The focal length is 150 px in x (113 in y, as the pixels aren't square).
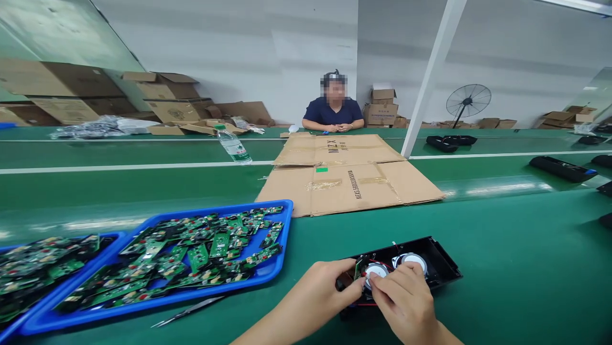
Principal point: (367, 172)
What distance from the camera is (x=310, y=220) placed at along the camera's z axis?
0.44m

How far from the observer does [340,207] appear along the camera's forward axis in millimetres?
483

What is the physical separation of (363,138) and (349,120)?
1.421 ft

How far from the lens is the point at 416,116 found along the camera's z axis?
677mm

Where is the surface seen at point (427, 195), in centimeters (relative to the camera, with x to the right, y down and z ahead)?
(22.0, 11.3, 55.5)

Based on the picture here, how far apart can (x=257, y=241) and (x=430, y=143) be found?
1.20m

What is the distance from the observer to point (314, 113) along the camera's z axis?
130.7 cm

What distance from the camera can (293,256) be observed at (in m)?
0.35

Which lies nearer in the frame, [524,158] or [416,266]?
[416,266]

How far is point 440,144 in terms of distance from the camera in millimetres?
1068

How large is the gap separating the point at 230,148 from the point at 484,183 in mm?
1159

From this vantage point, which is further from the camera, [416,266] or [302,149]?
[302,149]

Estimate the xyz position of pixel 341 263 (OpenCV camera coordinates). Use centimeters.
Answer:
(-3.5, 16.1, 20.3)

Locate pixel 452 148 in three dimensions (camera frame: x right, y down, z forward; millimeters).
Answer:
(587, -214, 1050)

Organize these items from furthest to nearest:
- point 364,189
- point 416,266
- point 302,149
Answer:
1. point 302,149
2. point 364,189
3. point 416,266

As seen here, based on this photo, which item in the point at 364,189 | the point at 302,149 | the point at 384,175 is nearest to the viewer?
the point at 364,189

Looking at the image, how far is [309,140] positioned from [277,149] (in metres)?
0.23

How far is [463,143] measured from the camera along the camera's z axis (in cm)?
111.6

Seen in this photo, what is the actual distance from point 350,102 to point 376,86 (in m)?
2.00

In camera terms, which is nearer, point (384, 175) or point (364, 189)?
point (364, 189)

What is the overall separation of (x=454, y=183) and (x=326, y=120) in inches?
47.53

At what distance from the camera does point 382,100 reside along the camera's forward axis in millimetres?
2851

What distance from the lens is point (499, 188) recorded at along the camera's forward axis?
2.217 feet
